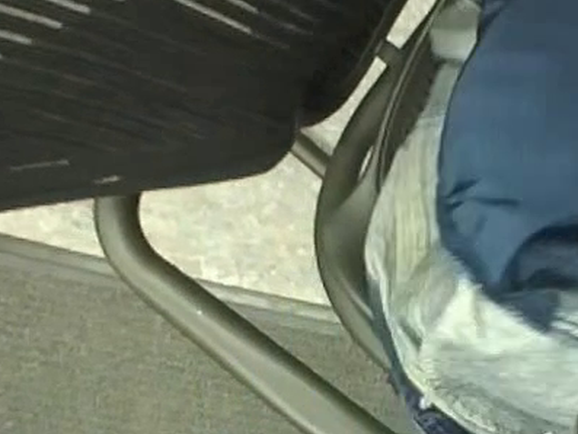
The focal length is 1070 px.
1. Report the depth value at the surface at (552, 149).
22.4 inches
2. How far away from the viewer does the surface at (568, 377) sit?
23.5 inches
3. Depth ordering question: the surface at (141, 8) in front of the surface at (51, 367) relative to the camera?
Yep
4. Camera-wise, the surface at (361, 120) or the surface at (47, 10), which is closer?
The surface at (47, 10)
